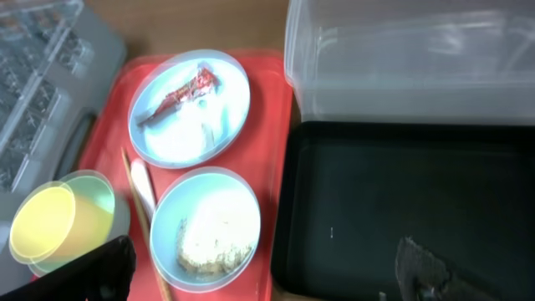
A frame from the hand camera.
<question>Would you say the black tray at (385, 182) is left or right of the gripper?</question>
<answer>right</answer>
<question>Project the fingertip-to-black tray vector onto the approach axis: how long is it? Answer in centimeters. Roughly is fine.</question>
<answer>~19 centimeters</answer>
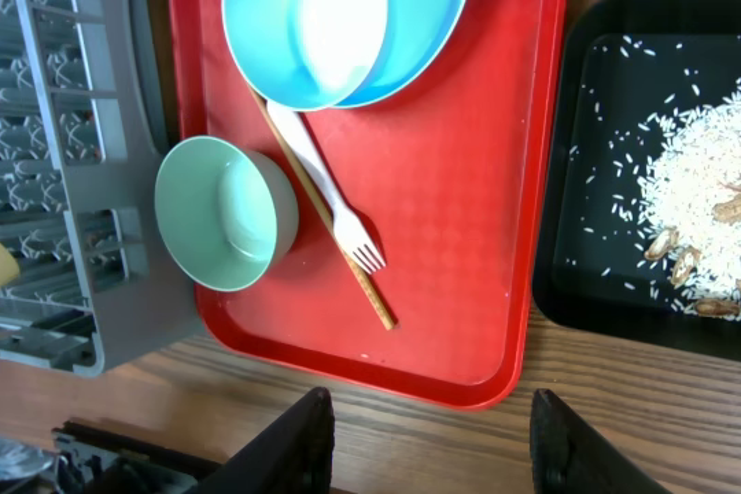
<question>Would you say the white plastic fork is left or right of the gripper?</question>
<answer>left</answer>
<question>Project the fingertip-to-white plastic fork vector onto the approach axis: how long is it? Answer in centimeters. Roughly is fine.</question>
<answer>~25 centimeters</answer>
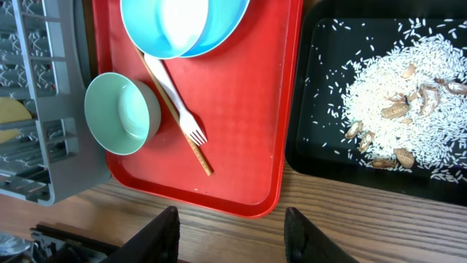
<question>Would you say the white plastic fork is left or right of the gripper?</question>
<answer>left</answer>
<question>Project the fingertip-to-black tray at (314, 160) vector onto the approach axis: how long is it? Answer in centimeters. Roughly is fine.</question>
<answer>~19 centimeters</answer>
